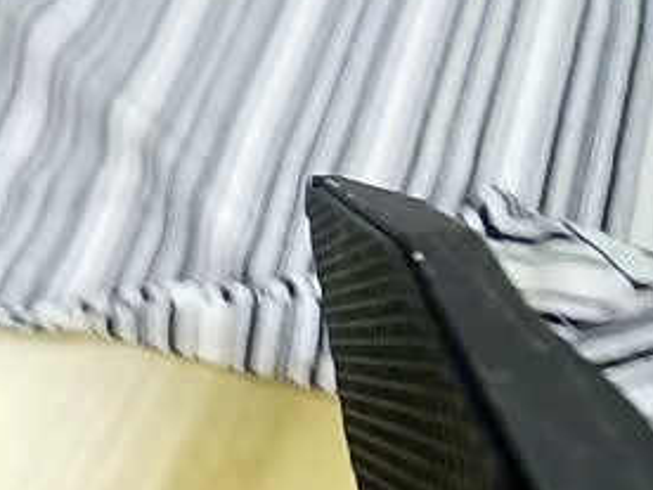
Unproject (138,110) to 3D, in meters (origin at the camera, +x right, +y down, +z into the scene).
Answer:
(-0.057, -0.041, 0.212)

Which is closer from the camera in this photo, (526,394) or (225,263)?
(526,394)

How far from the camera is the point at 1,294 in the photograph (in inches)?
7.40

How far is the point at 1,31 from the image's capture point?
21.3 cm

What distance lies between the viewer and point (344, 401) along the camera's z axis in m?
0.095

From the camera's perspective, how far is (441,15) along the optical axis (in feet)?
0.790

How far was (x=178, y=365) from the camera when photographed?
0.191 m

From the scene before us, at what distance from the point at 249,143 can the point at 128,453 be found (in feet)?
0.306

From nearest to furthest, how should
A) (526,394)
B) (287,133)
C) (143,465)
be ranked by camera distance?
1. (526,394)
2. (143,465)
3. (287,133)

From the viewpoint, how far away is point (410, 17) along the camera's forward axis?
0.239m

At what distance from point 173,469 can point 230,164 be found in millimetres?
85

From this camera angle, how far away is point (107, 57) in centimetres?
21.6

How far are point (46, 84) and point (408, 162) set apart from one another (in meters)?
0.114

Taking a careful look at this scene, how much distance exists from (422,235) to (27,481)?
0.143 meters

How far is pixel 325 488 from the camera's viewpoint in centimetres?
18.9

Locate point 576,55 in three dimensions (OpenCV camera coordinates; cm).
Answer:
(7.7, -6.0, 24.2)

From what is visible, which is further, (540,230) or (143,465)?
(540,230)

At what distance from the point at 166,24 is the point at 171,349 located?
0.346ft

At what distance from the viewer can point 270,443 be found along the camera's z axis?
190 mm

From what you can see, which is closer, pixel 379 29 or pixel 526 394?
pixel 526 394

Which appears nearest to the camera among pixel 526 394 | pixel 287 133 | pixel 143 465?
pixel 526 394

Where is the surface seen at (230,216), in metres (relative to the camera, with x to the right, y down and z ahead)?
(-0.027, -0.008, 0.206)

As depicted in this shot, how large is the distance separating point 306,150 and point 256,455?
0.087 meters
